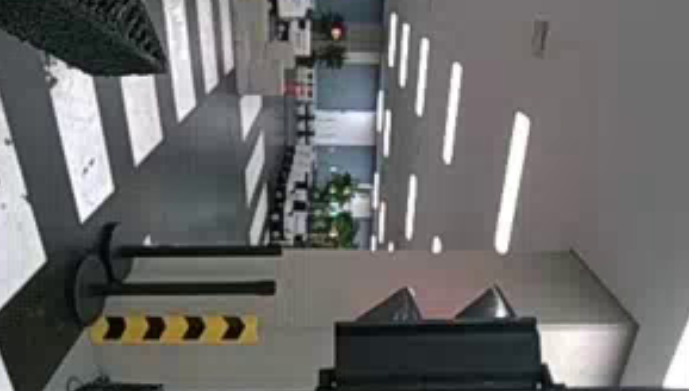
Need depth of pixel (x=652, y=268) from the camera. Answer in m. ~2.421 m.
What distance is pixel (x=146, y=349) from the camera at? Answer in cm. ~251.5 cm.
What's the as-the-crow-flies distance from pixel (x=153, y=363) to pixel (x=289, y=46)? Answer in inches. ~248.1 in.
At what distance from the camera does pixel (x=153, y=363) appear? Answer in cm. ~253.5 cm.
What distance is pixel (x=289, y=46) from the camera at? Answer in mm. ~8028 mm.
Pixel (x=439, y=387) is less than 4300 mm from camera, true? Yes.
